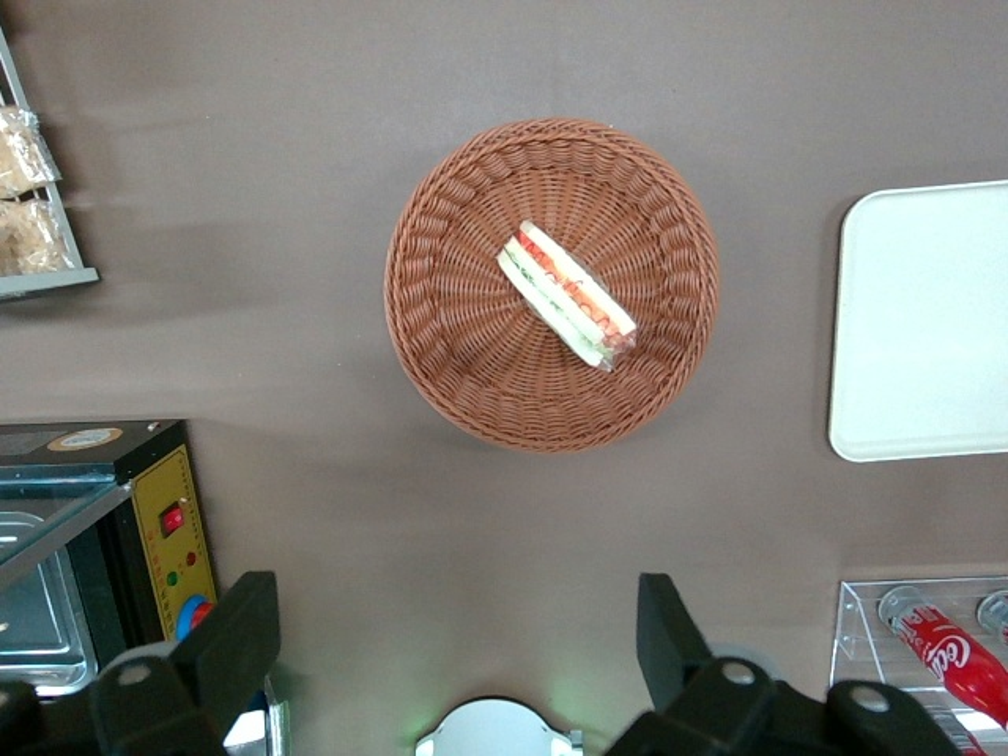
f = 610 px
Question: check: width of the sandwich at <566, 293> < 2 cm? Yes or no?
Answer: No

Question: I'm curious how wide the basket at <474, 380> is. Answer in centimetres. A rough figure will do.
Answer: 29 cm

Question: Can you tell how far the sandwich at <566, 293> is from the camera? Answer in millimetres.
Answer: 498 mm

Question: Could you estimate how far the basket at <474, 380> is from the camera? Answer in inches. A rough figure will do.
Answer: 24 in

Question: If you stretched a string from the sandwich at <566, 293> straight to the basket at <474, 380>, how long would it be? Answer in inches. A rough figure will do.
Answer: 6 in

